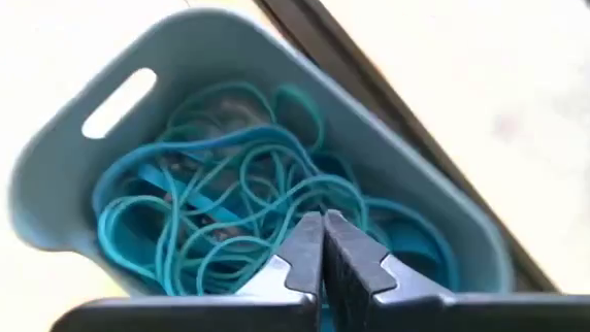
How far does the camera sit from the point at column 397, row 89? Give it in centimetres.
18.2 cm

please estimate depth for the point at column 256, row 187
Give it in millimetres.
142 mm

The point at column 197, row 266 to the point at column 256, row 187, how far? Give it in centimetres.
3.9 cm

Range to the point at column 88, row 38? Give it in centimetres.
17.3 cm

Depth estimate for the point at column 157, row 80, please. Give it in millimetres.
126 mm

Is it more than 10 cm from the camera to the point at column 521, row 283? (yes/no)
Yes

